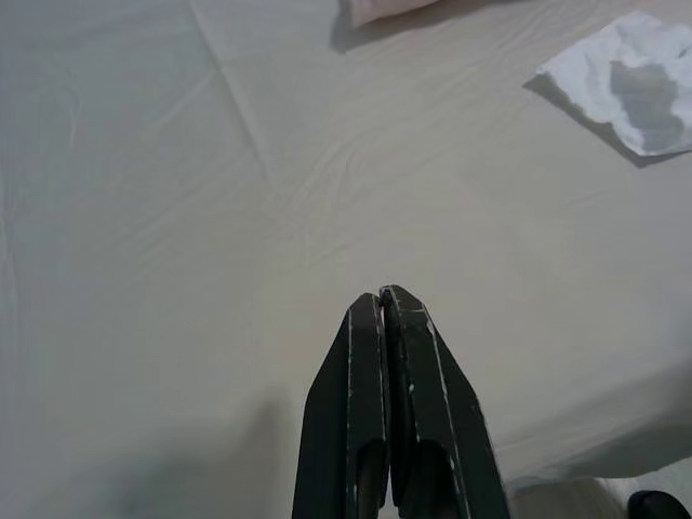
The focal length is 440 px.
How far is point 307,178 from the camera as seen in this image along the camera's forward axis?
0.315m

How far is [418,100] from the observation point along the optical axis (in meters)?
0.319

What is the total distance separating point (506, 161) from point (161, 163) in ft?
0.882

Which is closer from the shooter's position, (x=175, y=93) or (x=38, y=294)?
(x=38, y=294)

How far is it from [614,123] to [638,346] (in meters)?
0.135

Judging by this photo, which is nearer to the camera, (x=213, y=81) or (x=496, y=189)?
(x=496, y=189)

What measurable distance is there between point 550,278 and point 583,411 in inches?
2.74

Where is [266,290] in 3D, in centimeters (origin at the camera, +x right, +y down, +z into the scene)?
(-5.3, 2.1, 28.1)

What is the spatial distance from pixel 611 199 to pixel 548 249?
0.048m

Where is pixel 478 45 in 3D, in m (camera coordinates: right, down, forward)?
(0.096, -0.158, 0.326)

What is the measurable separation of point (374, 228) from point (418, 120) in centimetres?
9.0

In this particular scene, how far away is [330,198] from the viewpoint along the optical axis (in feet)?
0.991

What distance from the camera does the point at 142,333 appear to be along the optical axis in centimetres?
28.9

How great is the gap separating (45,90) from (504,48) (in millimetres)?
451

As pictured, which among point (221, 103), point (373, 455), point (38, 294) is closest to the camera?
point (373, 455)

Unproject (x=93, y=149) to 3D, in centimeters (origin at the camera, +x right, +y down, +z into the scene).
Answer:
(-23.0, -9.7, 39.3)

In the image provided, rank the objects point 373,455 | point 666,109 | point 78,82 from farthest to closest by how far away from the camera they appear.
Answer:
point 78,82
point 666,109
point 373,455

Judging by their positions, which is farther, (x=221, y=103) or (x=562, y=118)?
(x=221, y=103)

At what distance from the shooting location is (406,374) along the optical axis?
0.073 m

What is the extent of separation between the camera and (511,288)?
0.801 ft

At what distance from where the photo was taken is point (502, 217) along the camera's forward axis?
0.867ft

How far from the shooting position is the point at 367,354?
7.9cm

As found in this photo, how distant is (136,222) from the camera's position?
340mm
